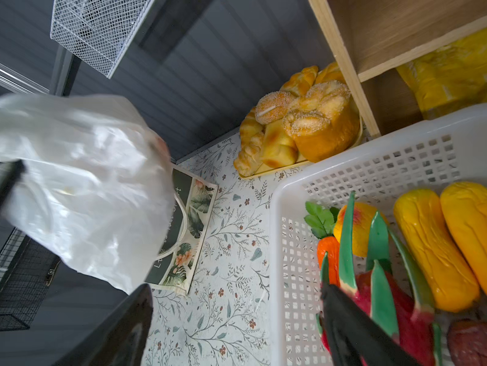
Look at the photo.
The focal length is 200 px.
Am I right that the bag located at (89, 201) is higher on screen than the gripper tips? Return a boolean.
True

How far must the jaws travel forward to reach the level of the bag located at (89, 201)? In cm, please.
11.2

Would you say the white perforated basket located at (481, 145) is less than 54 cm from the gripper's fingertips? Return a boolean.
True

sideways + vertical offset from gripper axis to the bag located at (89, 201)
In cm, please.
left: 14.5 / down: 2.3

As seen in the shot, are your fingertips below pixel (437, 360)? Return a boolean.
False

